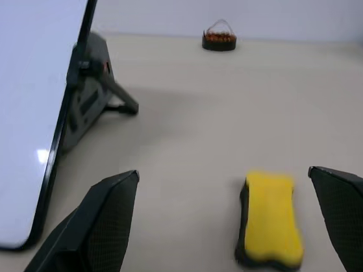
<question>Jaw opening for the yellow eraser at pixel (272, 218) (cm)?</question>
<answer>3.8 cm or so.</answer>
<question>Tell me the distance from the camera to the yellow eraser at pixel (272, 218). (Unit: cm)</question>
<answer>The depth is 18.2 cm.</answer>
